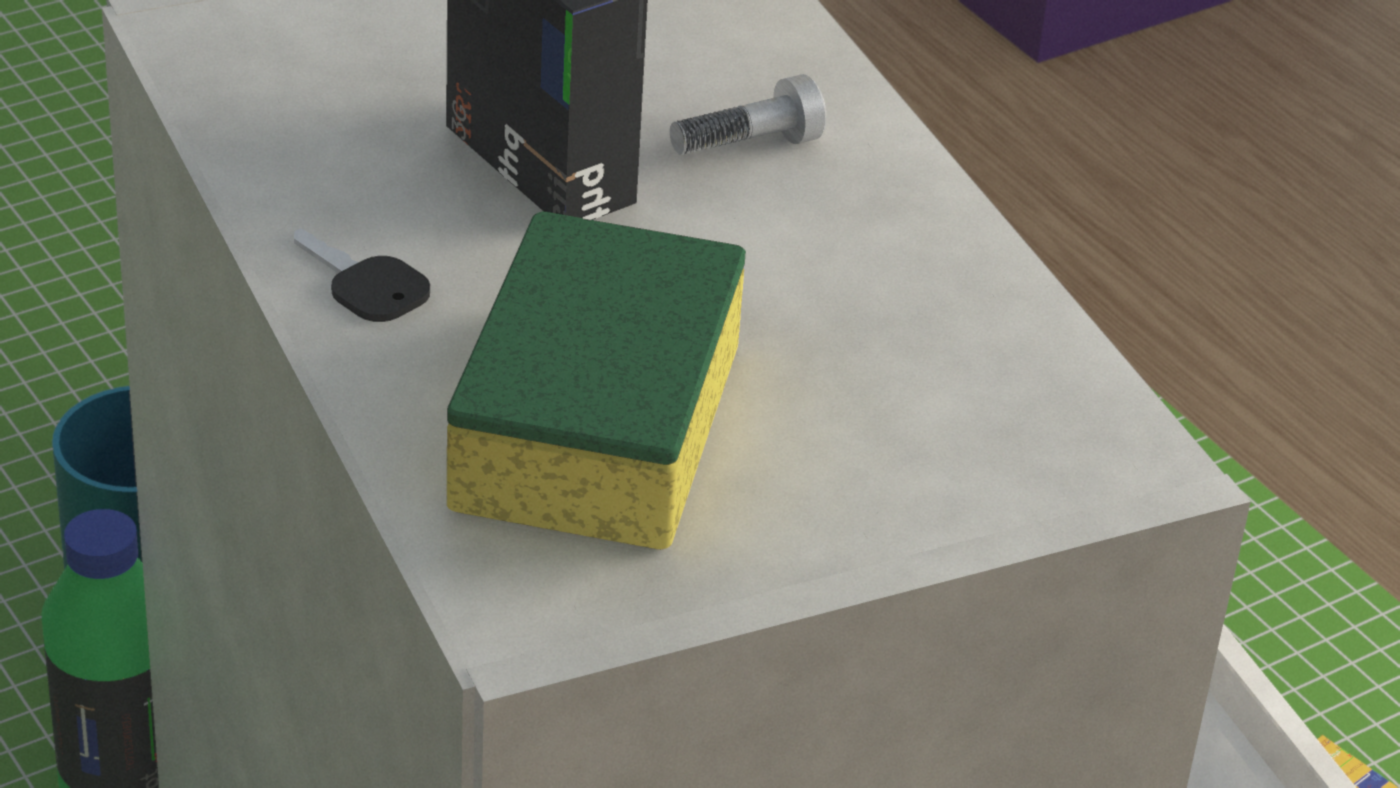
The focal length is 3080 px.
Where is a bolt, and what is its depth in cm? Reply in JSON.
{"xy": [757, 119], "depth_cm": 104.0}
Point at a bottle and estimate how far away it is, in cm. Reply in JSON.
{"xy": [100, 658], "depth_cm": 130.9}
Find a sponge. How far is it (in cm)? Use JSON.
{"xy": [595, 380], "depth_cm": 88.6}
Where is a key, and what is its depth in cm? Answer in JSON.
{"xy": [369, 281], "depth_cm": 97.6}
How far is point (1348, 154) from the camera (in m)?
3.166
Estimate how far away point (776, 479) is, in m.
0.916
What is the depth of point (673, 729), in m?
0.875
